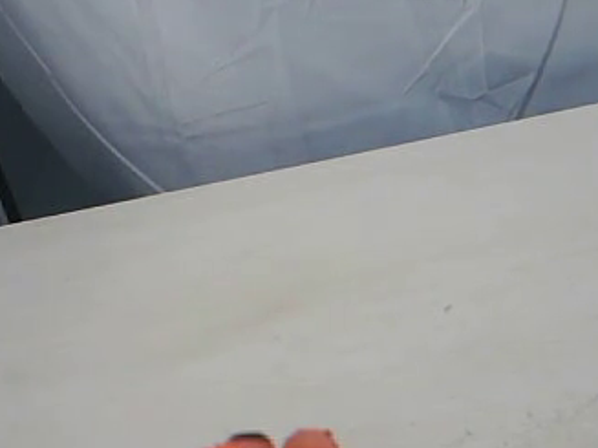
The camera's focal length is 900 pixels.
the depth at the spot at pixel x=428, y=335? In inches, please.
19.3 in
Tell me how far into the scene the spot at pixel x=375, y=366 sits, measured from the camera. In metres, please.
0.475 m
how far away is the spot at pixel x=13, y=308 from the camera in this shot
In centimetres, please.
60.8 cm
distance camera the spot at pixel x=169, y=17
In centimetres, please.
75.7 cm
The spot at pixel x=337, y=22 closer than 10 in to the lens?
no
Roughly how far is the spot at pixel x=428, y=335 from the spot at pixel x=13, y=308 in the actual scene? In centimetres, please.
29.0 cm
